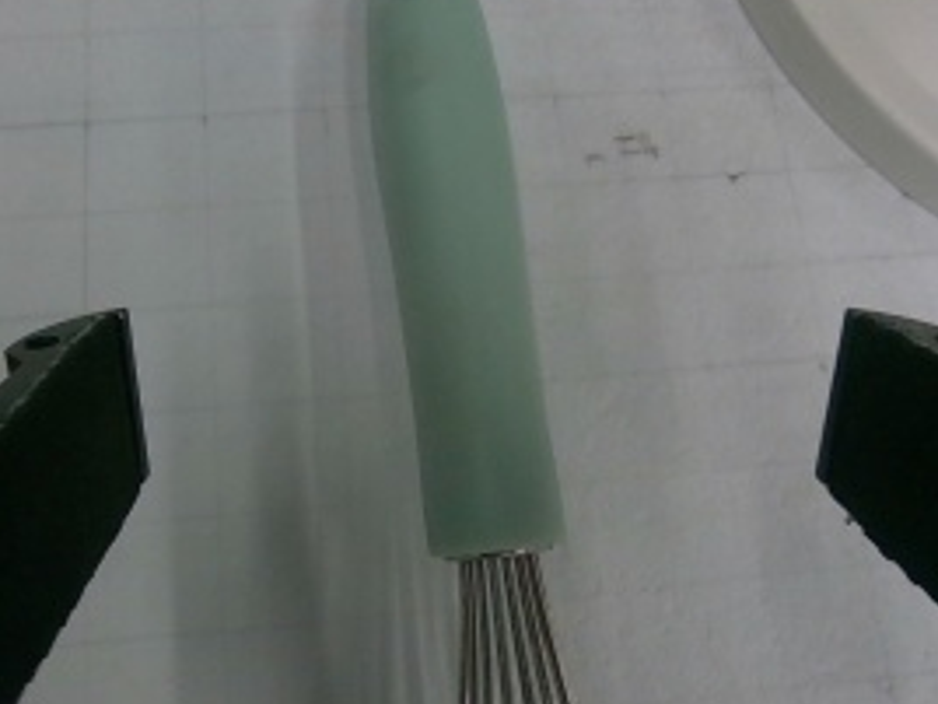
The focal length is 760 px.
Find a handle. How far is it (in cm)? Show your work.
Position in the image: (453, 243)
Edges: (391, 234), (519, 216)
Span in pixels = √((519 − 391)² + (234 − 216)²) = 129 px
Actual span ≈ 2.2 cm
Depth = focal length × actual span ÷ span in pixels = 760 × 2.2 ÷ 129 = 13.0 cm
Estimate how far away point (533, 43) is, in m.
0.16
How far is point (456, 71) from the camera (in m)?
0.13
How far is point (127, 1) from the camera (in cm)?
15.8
